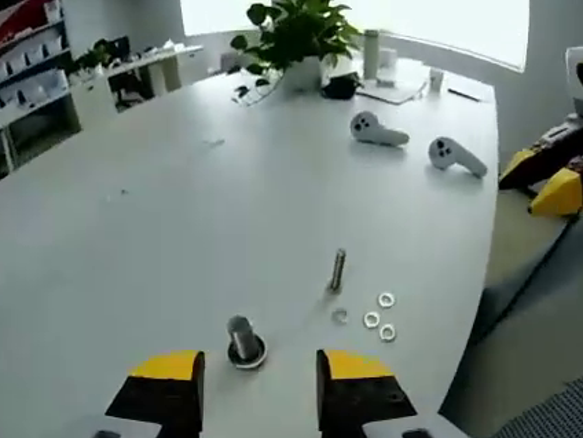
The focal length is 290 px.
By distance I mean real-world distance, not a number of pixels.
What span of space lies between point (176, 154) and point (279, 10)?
59.6cm

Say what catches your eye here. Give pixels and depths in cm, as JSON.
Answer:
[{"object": "white table", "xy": [154, 232], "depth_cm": 40.3}, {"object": "potted plant", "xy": [299, 32], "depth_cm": 78.8}]

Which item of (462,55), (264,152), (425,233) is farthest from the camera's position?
(462,55)

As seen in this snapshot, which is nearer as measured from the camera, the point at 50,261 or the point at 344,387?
the point at 344,387

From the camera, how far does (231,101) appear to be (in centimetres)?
88.8

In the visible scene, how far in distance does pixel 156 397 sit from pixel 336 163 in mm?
521

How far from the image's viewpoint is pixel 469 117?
815 mm

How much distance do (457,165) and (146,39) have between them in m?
5.63

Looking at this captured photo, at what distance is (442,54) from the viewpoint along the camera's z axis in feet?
6.36

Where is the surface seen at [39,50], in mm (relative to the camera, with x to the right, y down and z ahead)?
(-4255, -3031, 2966)

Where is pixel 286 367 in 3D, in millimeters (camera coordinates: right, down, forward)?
(-2, 141, 254)

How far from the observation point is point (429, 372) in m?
0.24

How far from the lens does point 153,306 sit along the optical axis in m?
0.30

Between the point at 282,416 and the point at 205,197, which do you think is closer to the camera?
the point at 282,416

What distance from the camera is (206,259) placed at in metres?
0.36

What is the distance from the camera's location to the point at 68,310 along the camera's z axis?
11.24 inches

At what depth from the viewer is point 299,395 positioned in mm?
231

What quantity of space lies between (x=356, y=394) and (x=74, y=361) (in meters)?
0.33
